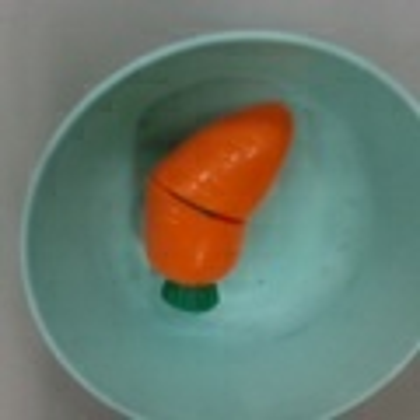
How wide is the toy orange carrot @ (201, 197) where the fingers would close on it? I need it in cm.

3.2 centimetres

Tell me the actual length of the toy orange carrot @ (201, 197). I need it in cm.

My estimate is 5.9 centimetres.

